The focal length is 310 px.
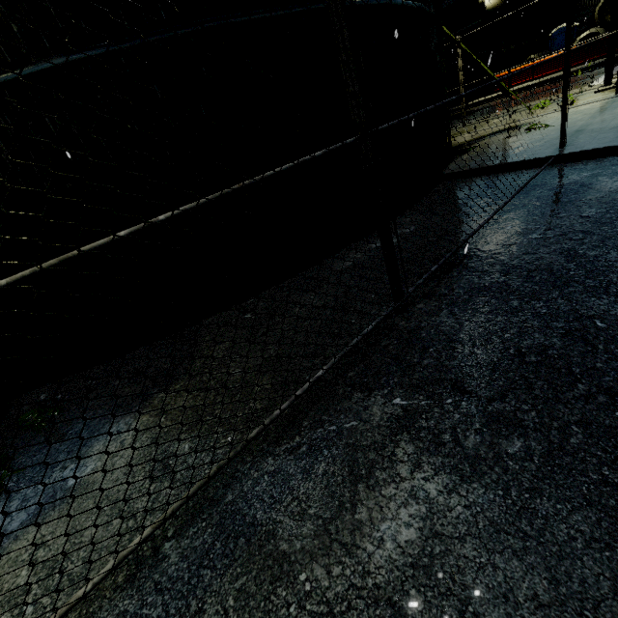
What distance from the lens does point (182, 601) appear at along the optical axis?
142cm

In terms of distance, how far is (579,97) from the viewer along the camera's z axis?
1023 cm

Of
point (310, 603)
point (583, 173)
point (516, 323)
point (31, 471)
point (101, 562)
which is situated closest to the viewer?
point (310, 603)

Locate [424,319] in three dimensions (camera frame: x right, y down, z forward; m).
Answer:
(0.99, 0.09, 2.65)

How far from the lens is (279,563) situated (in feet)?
4.67

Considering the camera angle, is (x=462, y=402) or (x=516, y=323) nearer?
(x=462, y=402)

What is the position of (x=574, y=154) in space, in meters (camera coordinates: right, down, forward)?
(4.16, -2.43, 4.85)

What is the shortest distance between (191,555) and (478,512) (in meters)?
1.41

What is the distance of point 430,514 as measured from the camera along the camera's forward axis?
1.40 meters

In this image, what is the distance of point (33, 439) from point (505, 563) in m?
3.87

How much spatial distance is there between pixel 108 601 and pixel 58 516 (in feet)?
2.94

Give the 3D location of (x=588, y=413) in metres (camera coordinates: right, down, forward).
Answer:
(1.44, 0.54, 1.59)

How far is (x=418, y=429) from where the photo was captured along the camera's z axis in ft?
5.84

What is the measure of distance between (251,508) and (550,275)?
9.43ft

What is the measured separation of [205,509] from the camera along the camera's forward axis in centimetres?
178

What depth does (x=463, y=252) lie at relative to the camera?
11.4 ft

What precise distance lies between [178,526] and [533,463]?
188 cm

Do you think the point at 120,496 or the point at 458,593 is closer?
the point at 458,593

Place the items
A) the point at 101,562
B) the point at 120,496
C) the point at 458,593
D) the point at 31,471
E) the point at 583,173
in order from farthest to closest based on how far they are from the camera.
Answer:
the point at 583,173
the point at 31,471
the point at 120,496
the point at 101,562
the point at 458,593

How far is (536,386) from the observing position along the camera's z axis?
177 cm

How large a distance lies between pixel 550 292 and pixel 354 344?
5.21 feet

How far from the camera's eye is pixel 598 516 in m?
1.26

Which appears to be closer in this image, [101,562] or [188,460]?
[101,562]
